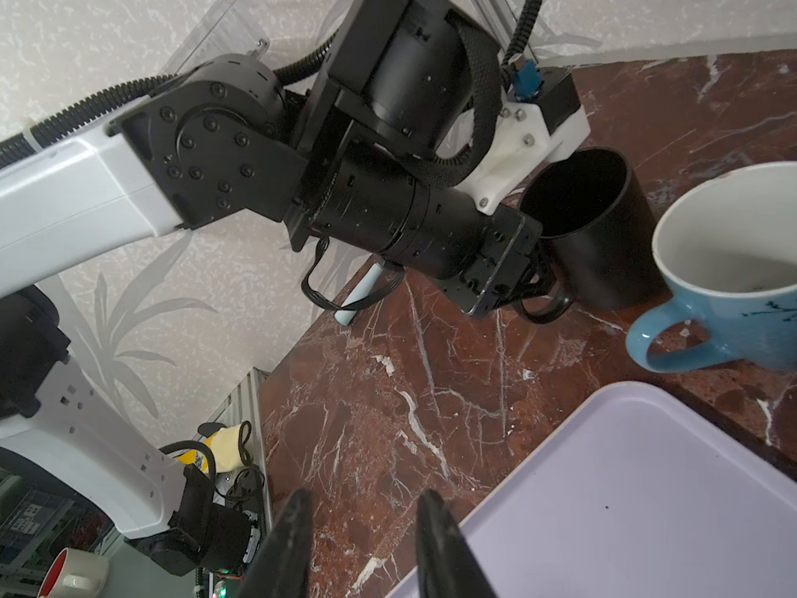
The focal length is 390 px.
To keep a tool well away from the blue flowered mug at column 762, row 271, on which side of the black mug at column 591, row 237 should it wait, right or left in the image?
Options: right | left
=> left
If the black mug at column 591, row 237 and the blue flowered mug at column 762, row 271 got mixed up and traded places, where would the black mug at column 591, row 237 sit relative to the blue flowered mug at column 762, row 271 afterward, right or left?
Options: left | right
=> right
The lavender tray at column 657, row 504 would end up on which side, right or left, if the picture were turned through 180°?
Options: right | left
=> left
